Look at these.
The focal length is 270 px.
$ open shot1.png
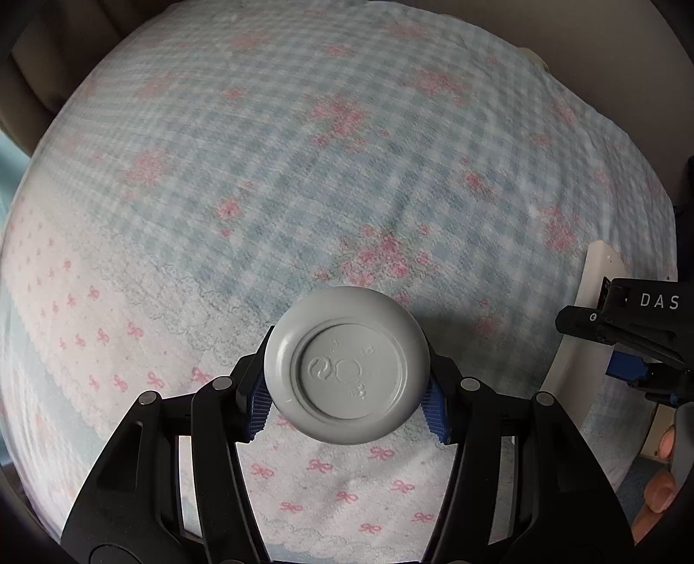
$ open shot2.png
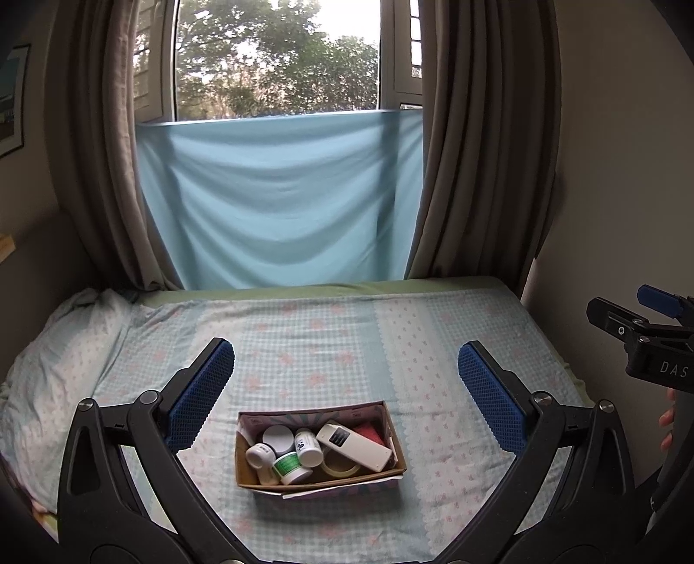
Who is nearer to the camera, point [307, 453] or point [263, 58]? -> Point [307, 453].
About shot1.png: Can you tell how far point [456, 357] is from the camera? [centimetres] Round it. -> 15 centimeters.
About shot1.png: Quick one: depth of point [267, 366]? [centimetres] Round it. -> 8 centimeters.
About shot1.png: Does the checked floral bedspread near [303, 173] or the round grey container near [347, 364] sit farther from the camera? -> The checked floral bedspread.
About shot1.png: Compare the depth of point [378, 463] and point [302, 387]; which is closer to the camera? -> Point [302, 387].
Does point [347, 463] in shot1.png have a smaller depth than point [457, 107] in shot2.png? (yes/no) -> Yes.
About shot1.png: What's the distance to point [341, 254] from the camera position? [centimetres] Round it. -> 16 centimeters.
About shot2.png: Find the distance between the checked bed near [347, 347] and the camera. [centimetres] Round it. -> 80 centimeters.
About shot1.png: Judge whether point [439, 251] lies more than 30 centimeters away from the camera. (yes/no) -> No.
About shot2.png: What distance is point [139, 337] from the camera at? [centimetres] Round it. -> 76 centimeters.
